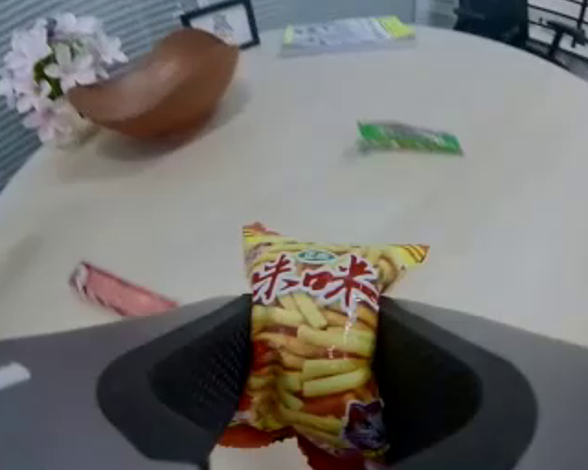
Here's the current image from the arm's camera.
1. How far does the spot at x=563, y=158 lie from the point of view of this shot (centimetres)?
Looks like 20.2 centimetres.
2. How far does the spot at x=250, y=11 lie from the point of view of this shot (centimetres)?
Looks like 45.7 centimetres.
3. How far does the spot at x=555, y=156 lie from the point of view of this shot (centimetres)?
Looks like 20.6 centimetres.
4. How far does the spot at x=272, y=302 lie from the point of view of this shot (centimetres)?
Looks like 11.1 centimetres.
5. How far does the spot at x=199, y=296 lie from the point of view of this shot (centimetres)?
Looks like 20.6 centimetres.
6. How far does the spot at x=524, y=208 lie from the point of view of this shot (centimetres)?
Looks like 18.8 centimetres.
